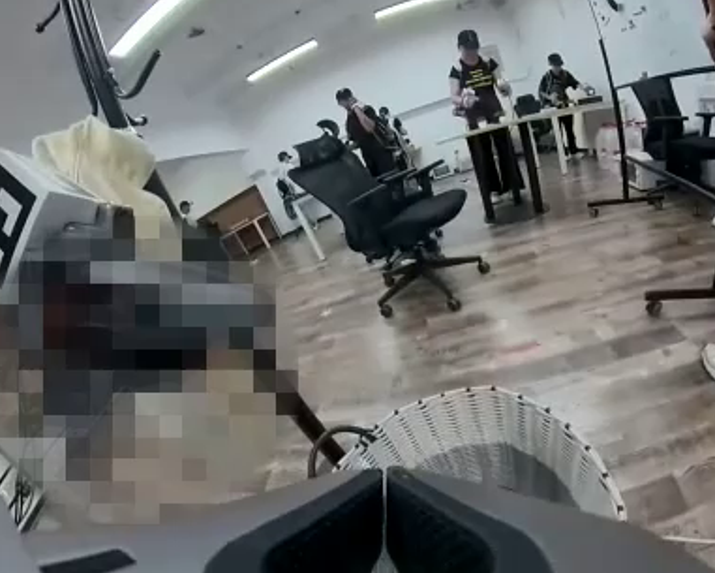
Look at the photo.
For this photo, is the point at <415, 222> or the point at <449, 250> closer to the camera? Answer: point at <415, 222>
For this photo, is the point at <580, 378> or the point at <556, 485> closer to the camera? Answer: point at <556, 485>
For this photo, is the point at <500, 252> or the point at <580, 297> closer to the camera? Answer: point at <580, 297>
